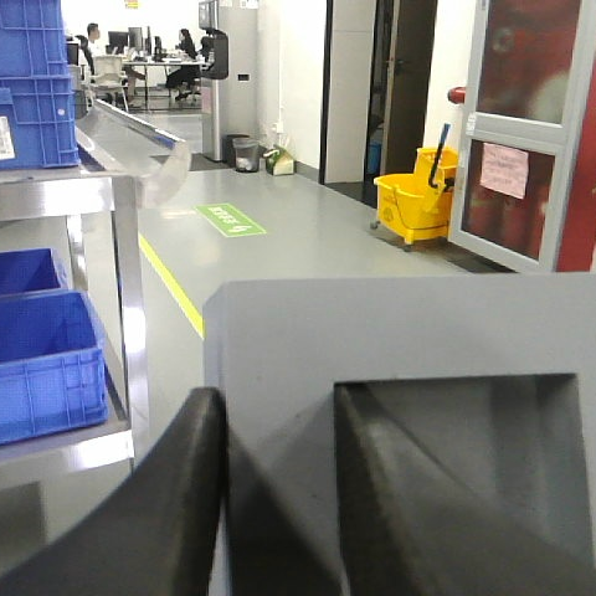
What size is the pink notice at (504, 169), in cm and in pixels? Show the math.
Real size ≈ 21.2 cm
Edges: (501, 192), (507, 147)
Size in the image = √((507 − 501)² + (192 − 147)²) = 45 px
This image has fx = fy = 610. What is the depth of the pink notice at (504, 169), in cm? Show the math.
Depth = focal length × real size ÷ size in the image = 610 × 21.2 ÷ 45 = 287.4 cm
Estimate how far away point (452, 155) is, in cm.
326.8
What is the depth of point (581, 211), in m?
2.638
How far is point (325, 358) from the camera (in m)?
0.115
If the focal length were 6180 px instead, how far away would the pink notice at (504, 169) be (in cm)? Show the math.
Depth = focal length × real size ÷ size in the image = 6180 × 21.2 ÷ 45 = 2911.5 cm
